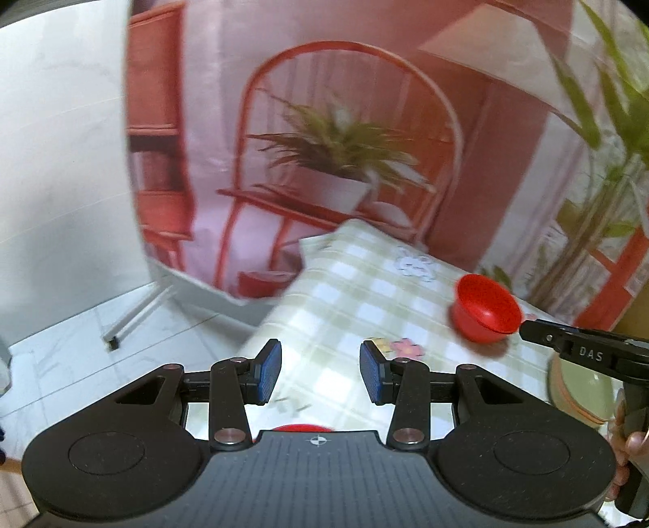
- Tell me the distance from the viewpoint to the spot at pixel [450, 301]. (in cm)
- About 44 centimeters
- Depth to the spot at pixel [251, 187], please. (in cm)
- About 61 centimeters
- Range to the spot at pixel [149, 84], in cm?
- About 47 centimeters
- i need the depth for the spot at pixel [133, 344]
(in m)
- About 0.84 meters
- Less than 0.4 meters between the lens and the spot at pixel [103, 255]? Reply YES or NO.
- NO
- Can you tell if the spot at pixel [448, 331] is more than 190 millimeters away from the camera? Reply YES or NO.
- YES
